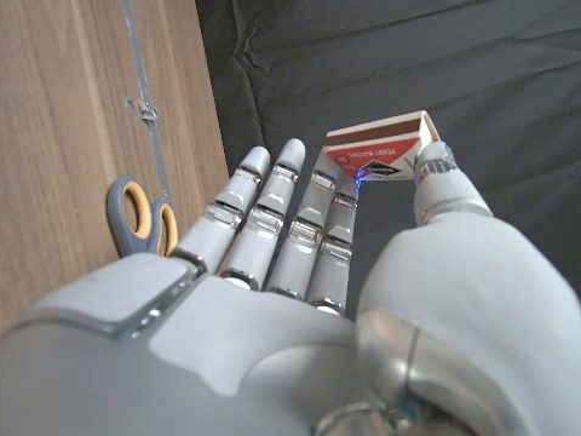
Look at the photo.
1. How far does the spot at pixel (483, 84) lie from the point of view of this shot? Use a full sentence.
Along the camera's viewing axis, the spot at pixel (483, 84) is 549 mm out.
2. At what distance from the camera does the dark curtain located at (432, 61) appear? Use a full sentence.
In this image, the depth of the dark curtain located at (432, 61) is roughly 551 mm.
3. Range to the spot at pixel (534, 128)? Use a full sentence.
Along the camera's viewing axis, the spot at pixel (534, 128) is 548 mm out.
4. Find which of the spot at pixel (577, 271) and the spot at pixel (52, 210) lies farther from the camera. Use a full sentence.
Depth comparison of the spot at pixel (577, 271) and the spot at pixel (52, 210): the farther is the spot at pixel (577, 271).
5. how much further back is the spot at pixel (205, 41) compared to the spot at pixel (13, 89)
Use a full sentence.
Behind the spot at pixel (13, 89), at a greater camera distance, sits the spot at pixel (205, 41), by 403 mm.
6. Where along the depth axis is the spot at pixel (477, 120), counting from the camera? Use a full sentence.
The camera's distance to the spot at pixel (477, 120) comes out to 552 mm.
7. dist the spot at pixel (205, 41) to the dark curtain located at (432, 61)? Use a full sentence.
Measured in 3D, the distance from the spot at pixel (205, 41) to the dark curtain located at (432, 61) is 471 mm.
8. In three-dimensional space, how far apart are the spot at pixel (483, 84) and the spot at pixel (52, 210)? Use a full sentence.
Measured in 3D, the distance from the spot at pixel (483, 84) to the spot at pixel (52, 210) is 719 mm.
